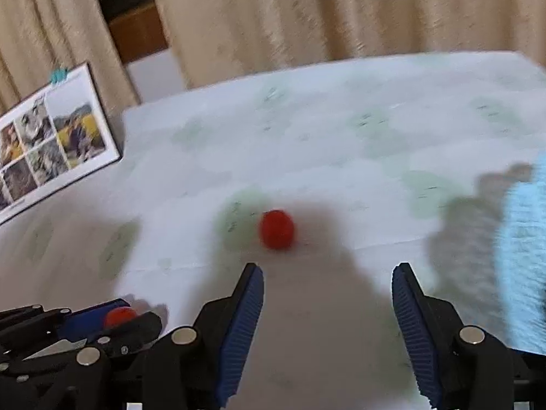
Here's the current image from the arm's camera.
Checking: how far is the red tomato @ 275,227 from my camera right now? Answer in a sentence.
The scene depth at the red tomato @ 275,227 is 219 mm.
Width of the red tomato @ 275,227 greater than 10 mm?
yep
